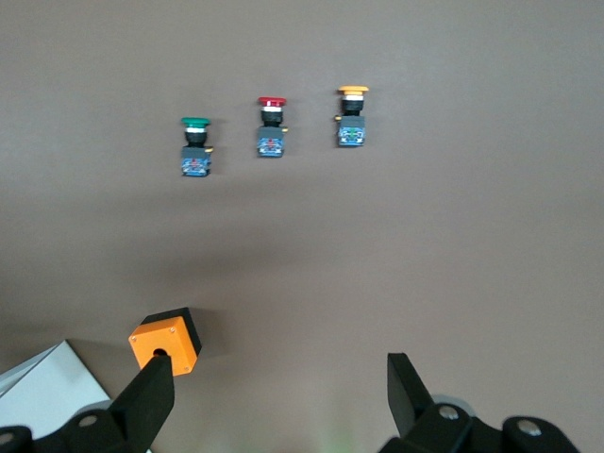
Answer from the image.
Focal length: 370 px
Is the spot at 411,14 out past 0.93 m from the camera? No
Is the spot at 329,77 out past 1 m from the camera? No
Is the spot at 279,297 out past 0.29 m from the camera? Yes
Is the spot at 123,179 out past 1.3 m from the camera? No
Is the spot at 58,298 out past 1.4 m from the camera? No
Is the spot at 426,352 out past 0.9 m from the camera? No
